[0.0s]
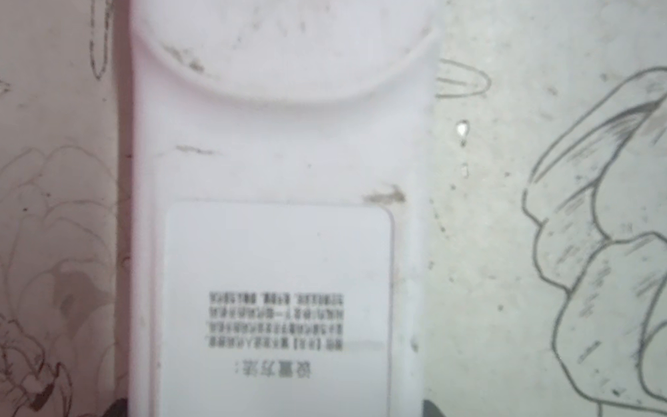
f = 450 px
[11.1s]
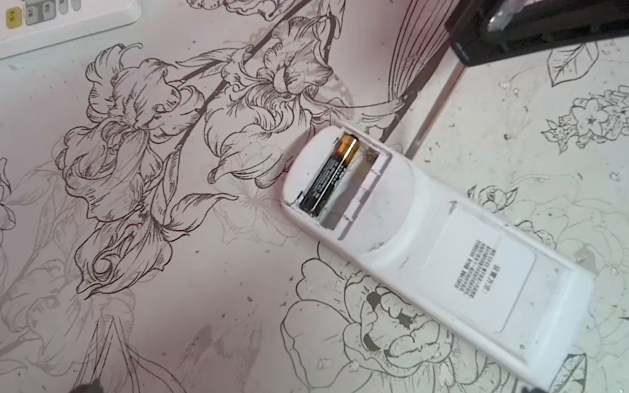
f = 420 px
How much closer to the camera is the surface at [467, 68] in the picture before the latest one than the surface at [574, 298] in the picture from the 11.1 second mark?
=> 96 millimeters
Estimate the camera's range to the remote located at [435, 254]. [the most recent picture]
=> About 200 millimeters
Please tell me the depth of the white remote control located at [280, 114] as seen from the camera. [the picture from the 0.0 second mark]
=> About 77 millimeters
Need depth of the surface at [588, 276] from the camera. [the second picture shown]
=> About 200 millimeters
